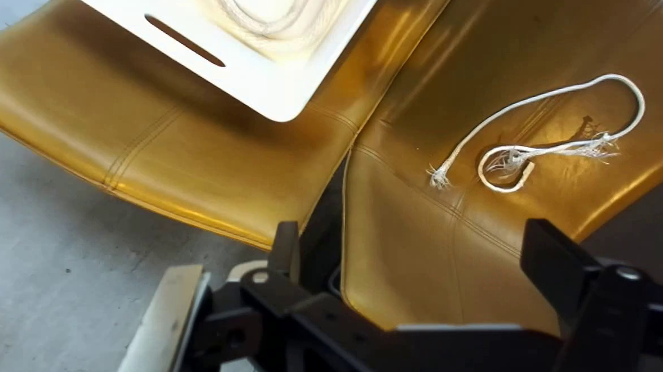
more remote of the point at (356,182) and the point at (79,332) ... The point at (356,182).
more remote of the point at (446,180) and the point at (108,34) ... The point at (446,180).
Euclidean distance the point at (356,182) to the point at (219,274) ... 24.6 cm.
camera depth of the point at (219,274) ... 61.3 cm.
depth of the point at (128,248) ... 54.1 cm.
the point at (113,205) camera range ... 57.2 cm.
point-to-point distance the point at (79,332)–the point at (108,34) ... 33.4 cm.
